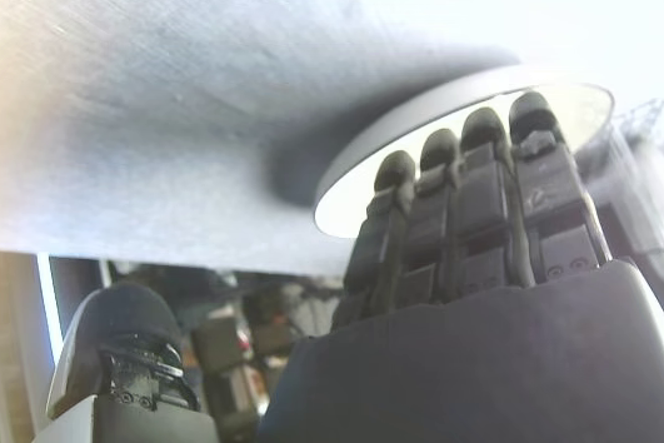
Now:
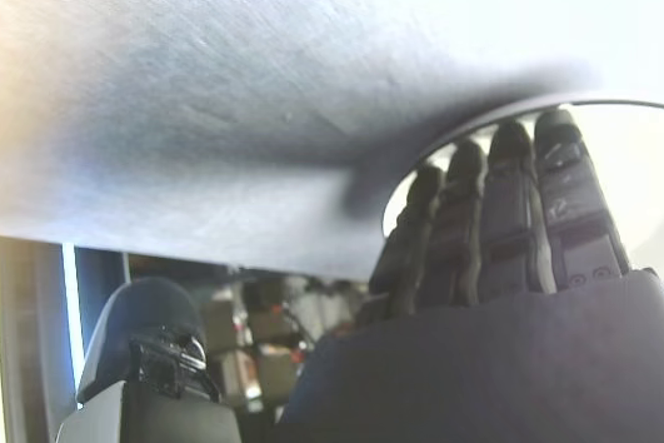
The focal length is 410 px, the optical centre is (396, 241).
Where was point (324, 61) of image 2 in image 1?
[189, 38]
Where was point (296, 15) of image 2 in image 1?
out of view
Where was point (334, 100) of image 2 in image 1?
[218, 78]
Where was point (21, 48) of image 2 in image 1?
out of view
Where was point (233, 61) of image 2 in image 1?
[98, 46]
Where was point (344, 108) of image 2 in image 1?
[232, 86]
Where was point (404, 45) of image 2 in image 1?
[264, 15]
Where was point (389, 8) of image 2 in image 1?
out of view
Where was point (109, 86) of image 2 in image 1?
out of view
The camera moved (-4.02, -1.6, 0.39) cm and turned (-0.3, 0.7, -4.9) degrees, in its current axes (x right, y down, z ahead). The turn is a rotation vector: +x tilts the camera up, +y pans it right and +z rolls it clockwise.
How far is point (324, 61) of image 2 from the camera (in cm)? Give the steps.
In image 1: (189, 38)
Lens distortion: small
Corrected for the turn = (189, 38) rotated by (0.3, -0.7, 4.9) degrees = (201, 17)
Disparity in x = 201 - 324 = -123 px
Pixels from centre = 201 - 396 = -195 px
Depth = (focal length × move right - pixels from centre × move ahead) / disparity = (410 × (-4.02) - (-195) × 0.39) / (-123) = (-1648.2 - (-76.05)) / (-123) = -1572.15 / (-123) = 12.8 cm
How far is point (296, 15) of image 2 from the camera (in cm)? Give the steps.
In image 1: out of view, so can't triangulate
Estimated depth ≈ 10.8 cm
